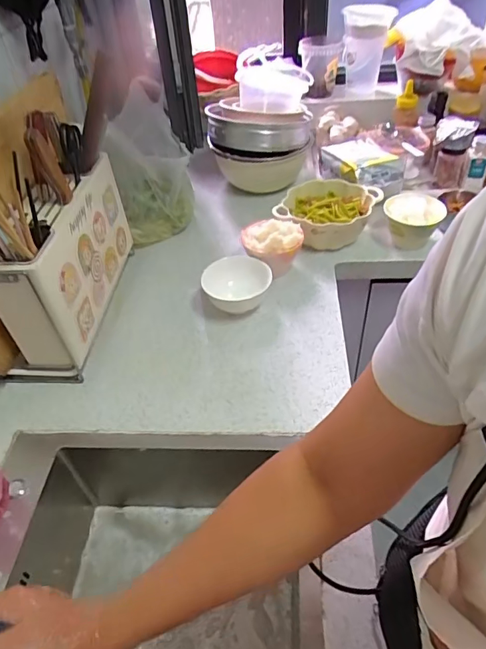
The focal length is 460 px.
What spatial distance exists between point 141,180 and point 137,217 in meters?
0.079

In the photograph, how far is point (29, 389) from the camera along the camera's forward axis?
0.759 meters

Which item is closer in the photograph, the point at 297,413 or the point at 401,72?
the point at 297,413

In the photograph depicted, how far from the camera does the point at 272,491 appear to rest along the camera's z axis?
353 mm

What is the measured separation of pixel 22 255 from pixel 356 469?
0.504 meters

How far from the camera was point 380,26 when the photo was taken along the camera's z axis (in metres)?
1.157

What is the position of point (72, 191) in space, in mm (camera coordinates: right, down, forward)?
(-273, -212, 732)

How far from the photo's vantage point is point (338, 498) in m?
0.349

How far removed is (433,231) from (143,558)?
823 millimetres

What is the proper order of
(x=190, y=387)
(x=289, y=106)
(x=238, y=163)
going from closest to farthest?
(x=190, y=387) → (x=238, y=163) → (x=289, y=106)

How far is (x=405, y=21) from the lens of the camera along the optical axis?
1.148 m

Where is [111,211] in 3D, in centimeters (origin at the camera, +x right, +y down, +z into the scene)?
(-24.1, -20.7, 83.7)

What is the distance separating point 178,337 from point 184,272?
192 millimetres

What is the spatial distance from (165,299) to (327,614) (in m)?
0.596

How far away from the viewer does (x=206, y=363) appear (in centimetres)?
77.6

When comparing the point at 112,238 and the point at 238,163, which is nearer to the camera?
the point at 112,238

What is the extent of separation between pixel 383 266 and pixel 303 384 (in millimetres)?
383

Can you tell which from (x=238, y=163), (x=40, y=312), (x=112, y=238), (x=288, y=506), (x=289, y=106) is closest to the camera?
(x=288, y=506)

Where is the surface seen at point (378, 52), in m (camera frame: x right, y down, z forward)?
(0.360, -0.723, 1.220)

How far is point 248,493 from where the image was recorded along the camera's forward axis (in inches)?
13.95

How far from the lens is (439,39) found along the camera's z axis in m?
1.110

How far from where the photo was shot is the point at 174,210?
103.0 cm
